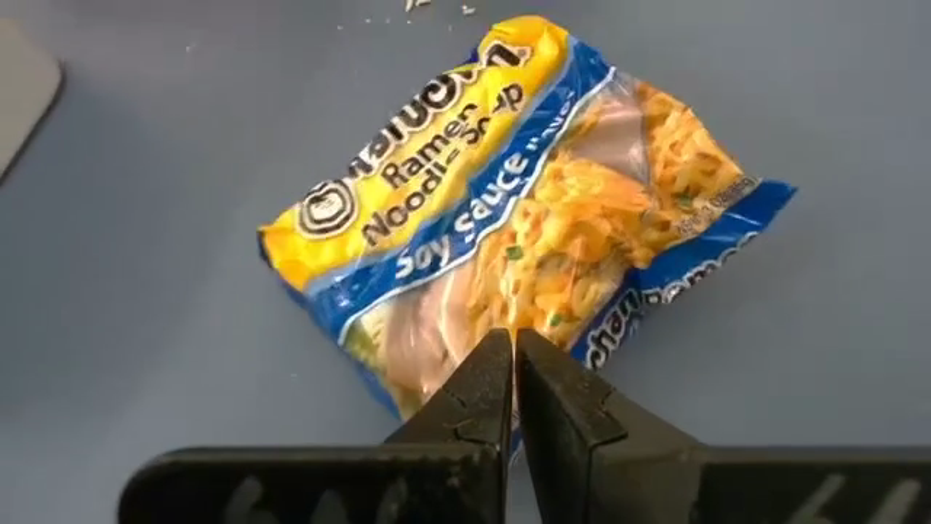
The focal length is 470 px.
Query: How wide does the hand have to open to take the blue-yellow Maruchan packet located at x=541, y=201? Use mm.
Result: I'd estimate 113 mm.
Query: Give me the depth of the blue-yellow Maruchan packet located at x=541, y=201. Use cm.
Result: The camera is 12.6 cm from the blue-yellow Maruchan packet located at x=541, y=201.
